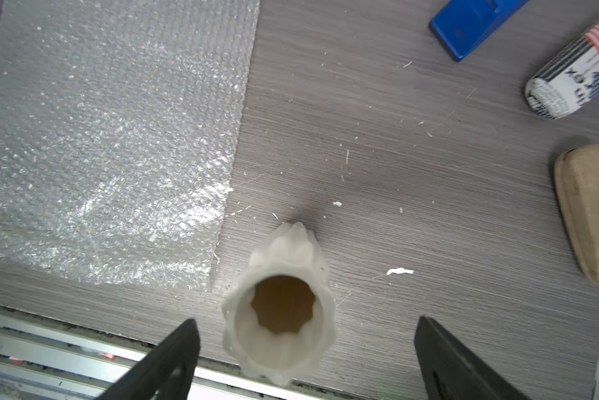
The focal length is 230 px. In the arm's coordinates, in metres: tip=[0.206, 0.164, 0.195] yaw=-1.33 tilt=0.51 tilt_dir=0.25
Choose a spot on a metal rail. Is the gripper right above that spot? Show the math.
Metal rail: pixel (52, 345)
Going straight down, the gripper lands at: (316, 250)
Offset right in the picture ~ -0.314 m
Offset up in the picture ~ -0.104 m
Picture right, in the arm's axes = (cos(yaw), sin(yaw)) = (cos(-1.33), sin(-1.33)) = (0.238, -0.971)
Picture up, in the arm's axes = (-sin(yaw), cos(yaw)) = (0.971, 0.238)
Move = offset right * picture right + offset up * picture up = -0.314 * (0.238, -0.971) + (-0.104) * (0.971, 0.238) = (-0.176, 0.280) m
Target = tip + move = (0.206, 0.164) + (-0.176, 0.280) = (0.030, 0.444) m
Distance to move = sqrt((-0.176)**2 + 0.280**2) = 0.331 m
Lined up (within 0.02 m)? 0.331 >= 0.02, so no
